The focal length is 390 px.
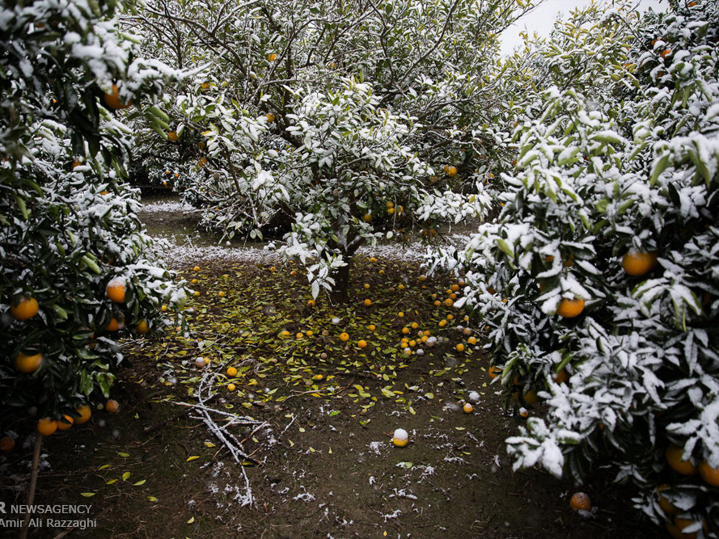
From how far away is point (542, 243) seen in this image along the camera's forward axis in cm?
151

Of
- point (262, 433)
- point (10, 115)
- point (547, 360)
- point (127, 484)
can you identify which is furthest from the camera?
point (262, 433)

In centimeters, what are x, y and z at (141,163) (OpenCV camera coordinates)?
(-464, -226, 829)

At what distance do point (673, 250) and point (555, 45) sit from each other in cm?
274

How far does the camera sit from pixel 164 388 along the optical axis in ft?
9.40

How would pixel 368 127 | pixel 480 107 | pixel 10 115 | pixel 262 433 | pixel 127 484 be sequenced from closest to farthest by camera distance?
pixel 10 115
pixel 127 484
pixel 262 433
pixel 368 127
pixel 480 107

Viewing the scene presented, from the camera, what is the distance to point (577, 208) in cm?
151

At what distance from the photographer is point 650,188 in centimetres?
147

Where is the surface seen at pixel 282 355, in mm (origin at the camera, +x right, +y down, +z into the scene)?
(-666, 747, 3390)

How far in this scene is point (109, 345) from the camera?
2.07m

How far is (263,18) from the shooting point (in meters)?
4.05

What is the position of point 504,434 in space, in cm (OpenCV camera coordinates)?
(94, 107, 259)

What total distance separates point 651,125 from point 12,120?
106 inches

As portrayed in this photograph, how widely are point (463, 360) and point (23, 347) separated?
2984mm

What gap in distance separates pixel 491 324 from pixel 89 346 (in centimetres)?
215

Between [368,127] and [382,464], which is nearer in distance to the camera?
[382,464]

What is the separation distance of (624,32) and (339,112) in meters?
3.11

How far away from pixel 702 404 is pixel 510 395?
0.81m

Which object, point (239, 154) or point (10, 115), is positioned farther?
point (239, 154)

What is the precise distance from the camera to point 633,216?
150 cm

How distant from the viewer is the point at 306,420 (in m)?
2.69

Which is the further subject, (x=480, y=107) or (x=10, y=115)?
(x=480, y=107)

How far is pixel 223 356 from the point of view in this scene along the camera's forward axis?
10.8 ft
